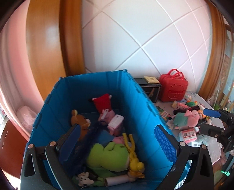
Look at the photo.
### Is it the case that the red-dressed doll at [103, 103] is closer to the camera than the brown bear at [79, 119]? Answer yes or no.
No.

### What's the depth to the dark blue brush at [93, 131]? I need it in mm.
The dark blue brush at [93, 131] sits about 389 mm away.

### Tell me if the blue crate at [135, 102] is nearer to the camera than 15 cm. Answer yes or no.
No.

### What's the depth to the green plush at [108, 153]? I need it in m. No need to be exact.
It's roughly 0.31 m from the lens.

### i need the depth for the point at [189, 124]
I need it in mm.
399 mm from the camera.

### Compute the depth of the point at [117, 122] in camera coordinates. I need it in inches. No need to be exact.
17 in or so.

